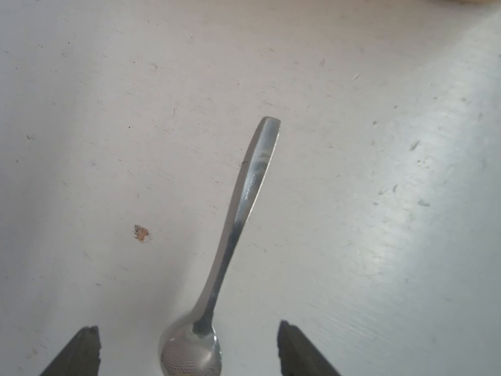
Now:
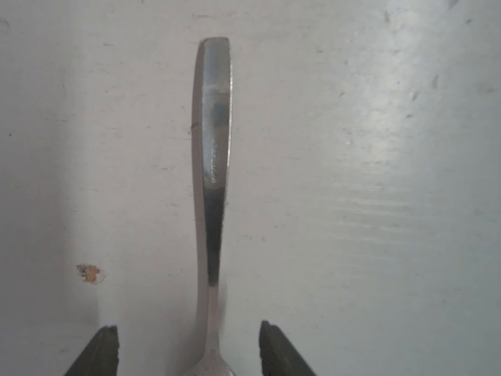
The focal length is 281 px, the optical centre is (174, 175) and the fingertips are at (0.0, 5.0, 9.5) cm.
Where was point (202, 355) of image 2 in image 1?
[195, 323]
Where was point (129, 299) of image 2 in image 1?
[160, 261]
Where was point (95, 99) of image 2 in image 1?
[189, 125]
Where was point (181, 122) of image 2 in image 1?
[237, 158]
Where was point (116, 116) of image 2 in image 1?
[198, 139]
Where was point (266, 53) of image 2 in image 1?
[299, 136]
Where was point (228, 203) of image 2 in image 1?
[249, 218]
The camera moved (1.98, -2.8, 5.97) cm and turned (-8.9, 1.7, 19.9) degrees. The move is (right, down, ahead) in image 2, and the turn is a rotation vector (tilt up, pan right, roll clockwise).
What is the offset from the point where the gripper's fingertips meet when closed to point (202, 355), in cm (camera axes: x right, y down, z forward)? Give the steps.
Match in image 1: (195, 323)
Lens distortion: small
With the camera's turn undone = (195, 323) rotated by (8.9, -1.7, -19.9) degrees = (224, 258)
Parallax in y = 258 - 355 = -97 px
Pixels from centre = 258 - 175 = 83 px
Depth = (focal length * move down - pixels from centre * move ahead) / parallax = (281 * (-2.8) - 83 * 5.97) / (-97) = (-786.8 - 495.51) / (-97) = -1282.31 / (-97) = 13.2 cm
Right of the camera ~ 1.2 cm
Down from the camera ~ 7.9 cm
Offset = (right, down, depth) - fingertips = (1.2, 7.9, 13.2) - (0.0, 5.0, 9.5) = (1.2, 2.9, 3.7) cm
Between the fingers? no
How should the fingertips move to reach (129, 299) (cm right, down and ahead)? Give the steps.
Match in image 1: (160, 261)
Lens distortion: small
With the camera's turn undone = (160, 261) rotated by (8.9, -1.7, -19.9) degrees = (174, 217)
Parallax in y = 217 - 299 = -82 px
Pixels from centre = 217 - 175 = 42 px
Depth = (focal length * move down - pixels from centre * move ahead) / parallax = (281 * (-2.8) - 42 * 5.97) / (-82) = (-786.8 - 250.74) / (-82) = -1037.54 / (-82) = 12.7 cm
Right of the camera ~ -2.1 cm
Down from the camera ~ 5.3 cm
Offset = (right, down, depth) - fingertips = (-2.1, 5.3, 12.7) - (0.0, 5.0, 9.5) = (-2.1, 0.3, 3.2) cm
Between the fingers? no
